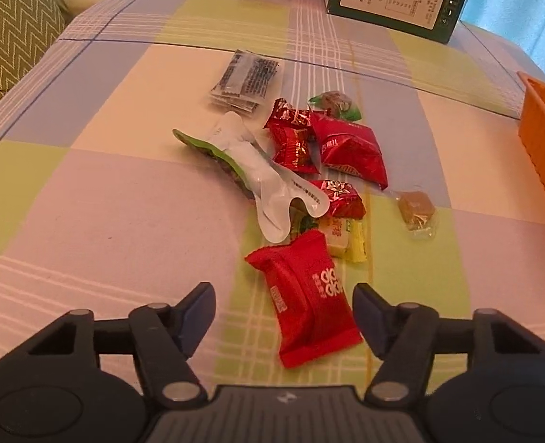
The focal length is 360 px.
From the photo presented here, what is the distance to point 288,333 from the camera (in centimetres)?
17.0

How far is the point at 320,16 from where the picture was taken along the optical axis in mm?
439

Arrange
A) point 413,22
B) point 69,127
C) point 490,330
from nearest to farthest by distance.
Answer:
point 490,330 < point 69,127 < point 413,22

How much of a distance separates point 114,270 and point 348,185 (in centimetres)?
15.1

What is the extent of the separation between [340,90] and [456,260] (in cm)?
19.4

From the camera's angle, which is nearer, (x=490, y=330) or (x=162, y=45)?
(x=490, y=330)

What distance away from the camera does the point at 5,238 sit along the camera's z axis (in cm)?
18.2

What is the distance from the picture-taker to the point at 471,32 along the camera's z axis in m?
0.560

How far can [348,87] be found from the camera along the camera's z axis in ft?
1.075

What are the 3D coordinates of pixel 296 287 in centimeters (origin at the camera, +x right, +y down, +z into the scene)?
(1.1, 3.1, 16.8)

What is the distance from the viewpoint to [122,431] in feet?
0.160

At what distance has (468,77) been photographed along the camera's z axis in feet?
1.325

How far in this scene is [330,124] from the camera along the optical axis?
0.234 metres

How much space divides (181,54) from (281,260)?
10.25 inches

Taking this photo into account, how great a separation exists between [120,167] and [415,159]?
229 millimetres

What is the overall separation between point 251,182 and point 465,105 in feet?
0.964

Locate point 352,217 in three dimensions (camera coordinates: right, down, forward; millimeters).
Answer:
(51, -2, 224)

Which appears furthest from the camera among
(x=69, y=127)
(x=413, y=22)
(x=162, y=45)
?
(x=413, y=22)

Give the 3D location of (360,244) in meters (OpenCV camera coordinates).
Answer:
(0.053, 0.014, 0.212)

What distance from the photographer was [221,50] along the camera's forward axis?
34.0 centimetres

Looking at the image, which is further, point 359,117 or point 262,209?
point 359,117

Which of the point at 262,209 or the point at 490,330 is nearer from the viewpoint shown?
the point at 490,330

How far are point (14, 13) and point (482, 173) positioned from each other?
112.9cm
